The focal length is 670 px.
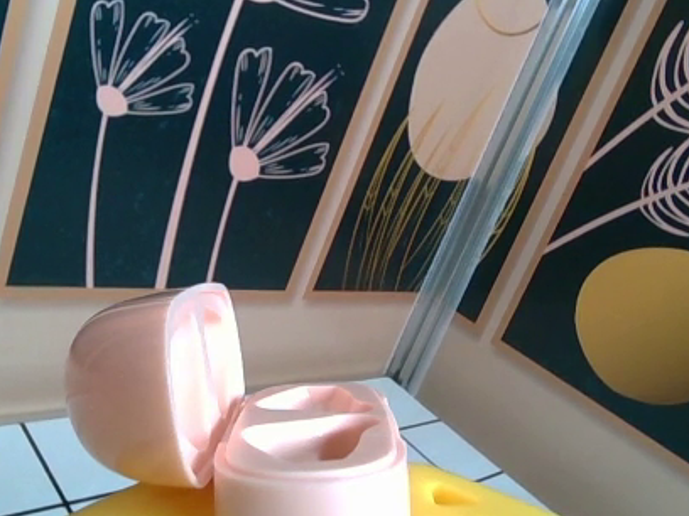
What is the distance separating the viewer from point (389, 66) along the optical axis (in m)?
0.694

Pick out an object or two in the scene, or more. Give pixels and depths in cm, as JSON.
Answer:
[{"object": "pink charging case", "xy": [313, 511], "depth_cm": 6.0}, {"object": "domed lid", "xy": [152, 381], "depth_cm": 6.8}]

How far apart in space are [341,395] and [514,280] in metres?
0.825

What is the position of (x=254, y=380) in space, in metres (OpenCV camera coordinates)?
(-0.106, 0.142, 0.775)

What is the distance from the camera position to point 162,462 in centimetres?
7.0

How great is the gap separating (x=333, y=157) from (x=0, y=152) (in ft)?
1.093

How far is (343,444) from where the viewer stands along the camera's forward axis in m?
0.078

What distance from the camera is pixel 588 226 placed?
82.1 cm

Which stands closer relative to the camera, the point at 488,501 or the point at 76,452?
the point at 488,501

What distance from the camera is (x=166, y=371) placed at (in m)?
0.068

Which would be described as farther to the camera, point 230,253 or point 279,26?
point 230,253

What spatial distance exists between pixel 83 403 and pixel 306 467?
0.084 ft

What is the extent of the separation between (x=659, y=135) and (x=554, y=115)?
13.1 centimetres

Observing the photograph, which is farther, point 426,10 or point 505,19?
point 505,19

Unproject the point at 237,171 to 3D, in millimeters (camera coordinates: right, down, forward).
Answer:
(-101, -82, 625)

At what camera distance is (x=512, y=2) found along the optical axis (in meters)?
0.781

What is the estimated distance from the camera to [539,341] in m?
0.856

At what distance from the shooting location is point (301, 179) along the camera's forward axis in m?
0.686
